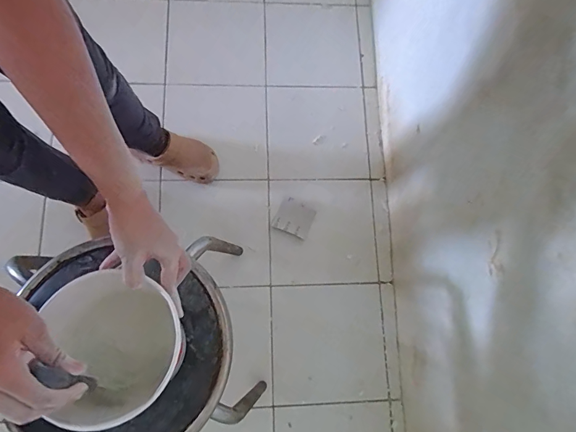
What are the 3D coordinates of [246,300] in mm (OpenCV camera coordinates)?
(-113, 231, 1044)

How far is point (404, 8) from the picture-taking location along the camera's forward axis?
1.170 metres

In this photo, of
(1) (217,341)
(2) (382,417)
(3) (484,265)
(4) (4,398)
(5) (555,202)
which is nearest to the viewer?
(4) (4,398)

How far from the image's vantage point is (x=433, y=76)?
1.089 meters

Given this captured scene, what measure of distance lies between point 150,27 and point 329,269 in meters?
0.946

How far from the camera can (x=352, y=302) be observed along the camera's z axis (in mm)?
1072

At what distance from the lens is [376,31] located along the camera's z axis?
127.6cm

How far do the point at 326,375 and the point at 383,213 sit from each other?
1.595ft

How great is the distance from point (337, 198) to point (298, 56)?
0.568m

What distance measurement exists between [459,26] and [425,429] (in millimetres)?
988

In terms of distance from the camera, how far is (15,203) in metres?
1.113

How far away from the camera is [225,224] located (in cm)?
108.2

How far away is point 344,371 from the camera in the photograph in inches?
40.16

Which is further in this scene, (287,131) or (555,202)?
(287,131)

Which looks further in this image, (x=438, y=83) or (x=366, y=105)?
(x=366, y=105)

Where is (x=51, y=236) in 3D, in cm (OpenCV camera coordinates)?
(-68.7, 5.9, 112.1)

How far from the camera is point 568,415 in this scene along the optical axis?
1.542 ft

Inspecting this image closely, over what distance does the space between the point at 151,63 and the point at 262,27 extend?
40.8 centimetres

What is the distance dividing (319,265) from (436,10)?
0.769 meters

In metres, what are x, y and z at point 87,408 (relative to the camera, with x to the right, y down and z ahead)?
(-0.244, 0.234, 0.467)

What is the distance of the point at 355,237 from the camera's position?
3.654 ft

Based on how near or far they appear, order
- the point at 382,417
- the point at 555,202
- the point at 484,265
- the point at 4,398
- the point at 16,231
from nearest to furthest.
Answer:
the point at 4,398 < the point at 555,202 < the point at 484,265 < the point at 382,417 < the point at 16,231

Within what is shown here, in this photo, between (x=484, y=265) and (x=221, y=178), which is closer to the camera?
(x=484, y=265)
